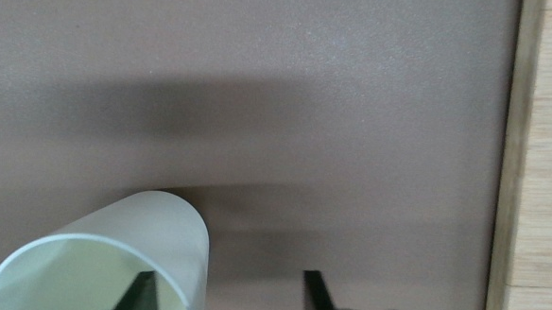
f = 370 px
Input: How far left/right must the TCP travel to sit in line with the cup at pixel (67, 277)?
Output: Roughly 0.07m left for the cup at pixel (67, 277).
